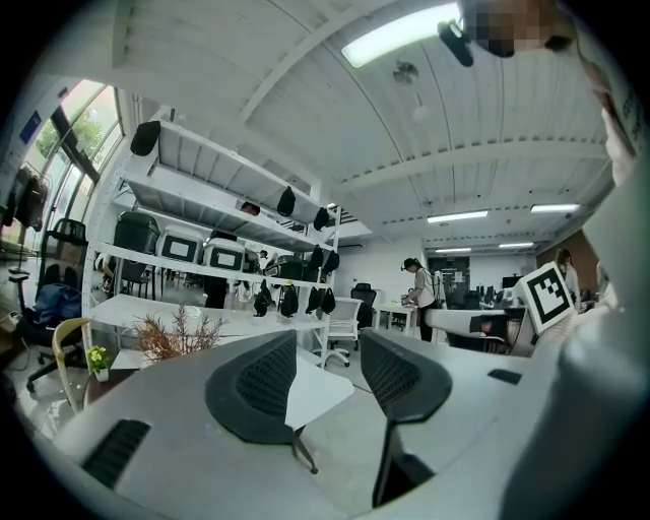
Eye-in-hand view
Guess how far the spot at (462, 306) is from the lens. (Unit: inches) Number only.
168.5
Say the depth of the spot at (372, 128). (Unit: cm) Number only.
149.1
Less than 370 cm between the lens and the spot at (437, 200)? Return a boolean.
True
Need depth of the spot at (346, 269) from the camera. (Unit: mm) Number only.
5063
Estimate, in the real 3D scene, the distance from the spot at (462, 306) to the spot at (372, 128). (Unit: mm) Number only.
6103
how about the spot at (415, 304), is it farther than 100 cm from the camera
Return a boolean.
True
